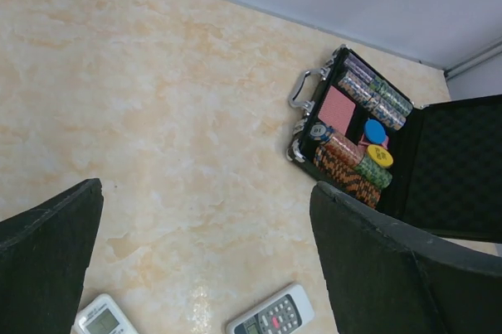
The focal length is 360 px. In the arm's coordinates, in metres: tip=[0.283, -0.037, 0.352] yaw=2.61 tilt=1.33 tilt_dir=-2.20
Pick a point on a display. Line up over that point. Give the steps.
Display: at (104, 322)
Going straight down, the gripper lands at: (95, 268)
Error right in the picture ≈ 0.014 m
Error up in the picture ≈ -0.058 m
Picture right, in the arm's axes = (cos(yaw), sin(yaw)) = (cos(2.61), sin(2.61)) = (-0.862, 0.507)
Picture up, in the arm's axes = (-sin(yaw), cos(yaw)) = (-0.507, -0.862)
Move = error right × picture right + error up × picture up = 0.014 × (-0.862, 0.507) + (-0.058) × (-0.507, -0.862) = (0.017, 0.057) m
Target = tip + move = (0.283, -0.037) + (0.017, 0.057) = (0.300, 0.020) m
Length of the move = √(0.017² + 0.057²) = 0.059 m
Lined up before the move (within 0.02 m)? 0.059 ≥ 0.02, so no
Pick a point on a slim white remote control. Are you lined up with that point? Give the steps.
Slim white remote control: at (268, 324)
Going straight down, the gripper lands at: (95, 268)
Error right in the picture ≈ 0.229 m
Error up in the picture ≈ -0.062 m
Picture right, in the arm's axes = (cos(yaw), sin(yaw)) = (cos(2.61), sin(2.61)) = (-0.862, 0.507)
Picture up, in the arm's axes = (-sin(yaw), cos(yaw)) = (-0.507, -0.862)
Move = error right × picture right + error up × picture up = 0.229 × (-0.862, 0.507) + (-0.062) × (-0.507, -0.862) = (-0.166, 0.170) m
Target = tip + move = (0.283, -0.037) + (-0.166, 0.170) = (0.117, 0.133) m
Length of the move = √((-0.166)² + 0.170²) = 0.238 m
Lined up (within 0.02 m)? 0.238 ≥ 0.02, so no
